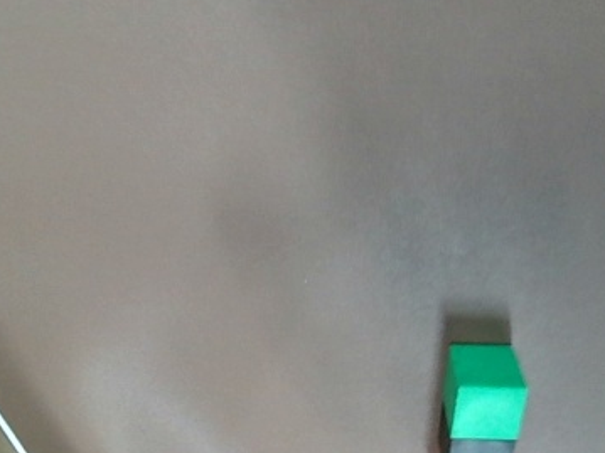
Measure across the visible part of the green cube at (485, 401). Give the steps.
Actual span ~ 4.9 cm
Edges: (484, 437), (487, 343)
Apparent span = sqrt((487 - 484)**2 + (437 - 343)**2) = 94 px
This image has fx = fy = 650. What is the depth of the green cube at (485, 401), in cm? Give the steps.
Depth = focal length * actual span / apparent span = 650 * 4.9 / 94 = 33.9 cm
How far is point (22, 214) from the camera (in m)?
0.326
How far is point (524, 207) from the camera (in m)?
0.317
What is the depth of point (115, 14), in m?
0.280
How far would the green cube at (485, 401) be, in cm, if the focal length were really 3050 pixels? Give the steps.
Depth = focal length * actual span / apparent span = 3050 * 4.9 / 94 = 159.0 cm
